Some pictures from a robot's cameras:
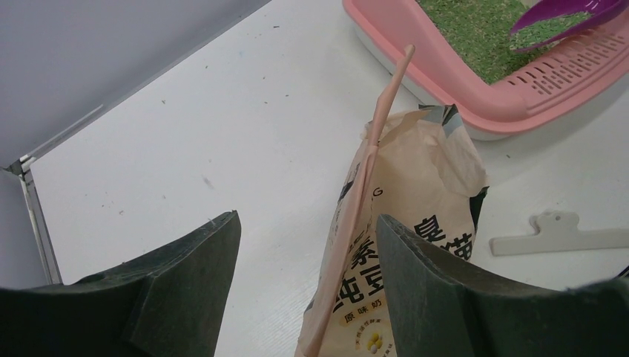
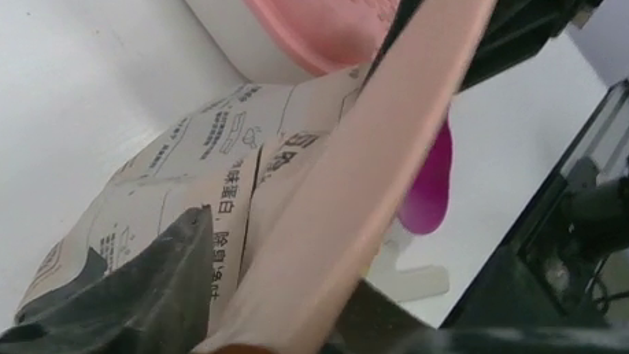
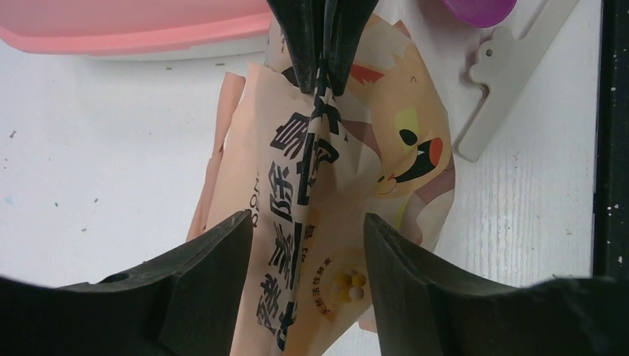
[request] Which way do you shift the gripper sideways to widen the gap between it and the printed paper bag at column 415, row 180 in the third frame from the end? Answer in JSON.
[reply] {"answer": "left"}
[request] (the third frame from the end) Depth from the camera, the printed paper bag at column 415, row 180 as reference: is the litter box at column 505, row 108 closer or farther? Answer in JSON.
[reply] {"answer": "farther"}
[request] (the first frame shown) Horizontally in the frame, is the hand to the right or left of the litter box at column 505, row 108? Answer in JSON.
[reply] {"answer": "left"}
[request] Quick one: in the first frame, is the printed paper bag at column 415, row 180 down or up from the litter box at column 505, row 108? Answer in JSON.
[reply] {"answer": "down"}
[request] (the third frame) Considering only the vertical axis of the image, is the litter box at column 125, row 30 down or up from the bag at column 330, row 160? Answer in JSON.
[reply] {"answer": "up"}
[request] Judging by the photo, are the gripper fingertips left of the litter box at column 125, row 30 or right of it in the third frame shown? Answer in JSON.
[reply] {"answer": "right"}
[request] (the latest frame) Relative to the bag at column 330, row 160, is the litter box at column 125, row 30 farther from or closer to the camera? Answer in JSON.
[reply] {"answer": "farther"}
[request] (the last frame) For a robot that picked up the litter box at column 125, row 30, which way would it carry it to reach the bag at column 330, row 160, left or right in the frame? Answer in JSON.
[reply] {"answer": "right"}
